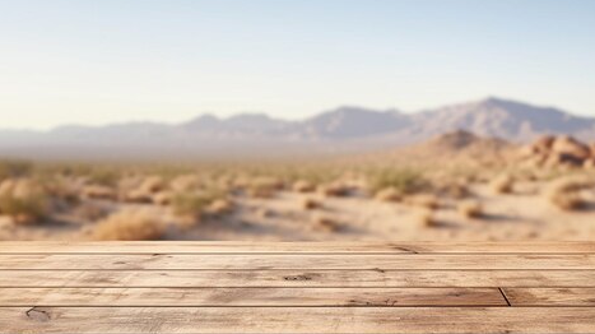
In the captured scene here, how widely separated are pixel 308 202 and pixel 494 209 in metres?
3.92

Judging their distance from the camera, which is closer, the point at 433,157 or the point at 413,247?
the point at 413,247

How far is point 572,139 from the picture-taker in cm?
4037

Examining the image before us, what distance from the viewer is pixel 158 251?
8.62 feet

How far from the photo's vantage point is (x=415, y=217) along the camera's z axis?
11199 millimetres

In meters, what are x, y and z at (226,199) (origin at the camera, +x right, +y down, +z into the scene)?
(-1.56, 0.72, 12.84)

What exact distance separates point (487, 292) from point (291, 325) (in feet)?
2.32

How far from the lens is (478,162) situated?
4315 centimetres

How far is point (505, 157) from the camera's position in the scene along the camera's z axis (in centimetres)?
4468

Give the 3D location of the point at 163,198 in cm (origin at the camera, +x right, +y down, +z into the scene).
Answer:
(-306, 72, 1343)

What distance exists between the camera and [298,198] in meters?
14.2

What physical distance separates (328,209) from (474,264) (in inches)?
403

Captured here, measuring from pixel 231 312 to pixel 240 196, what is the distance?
12.5 meters

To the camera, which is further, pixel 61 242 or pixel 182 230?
pixel 182 230

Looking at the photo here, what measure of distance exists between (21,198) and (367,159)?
175 feet

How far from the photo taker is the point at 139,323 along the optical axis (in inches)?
65.9

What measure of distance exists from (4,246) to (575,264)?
8.25 feet

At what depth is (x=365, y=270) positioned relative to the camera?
7.31 ft

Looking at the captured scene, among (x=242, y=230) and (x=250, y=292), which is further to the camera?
(x=242, y=230)

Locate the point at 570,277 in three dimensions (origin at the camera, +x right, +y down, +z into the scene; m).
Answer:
(0.99, 0.40, 2.08)

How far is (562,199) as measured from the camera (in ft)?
38.5

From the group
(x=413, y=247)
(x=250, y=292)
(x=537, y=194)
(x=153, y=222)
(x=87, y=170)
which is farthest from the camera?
(x=87, y=170)

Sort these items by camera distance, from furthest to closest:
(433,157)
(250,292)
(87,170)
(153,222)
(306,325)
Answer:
(433,157) → (87,170) → (153,222) → (250,292) → (306,325)
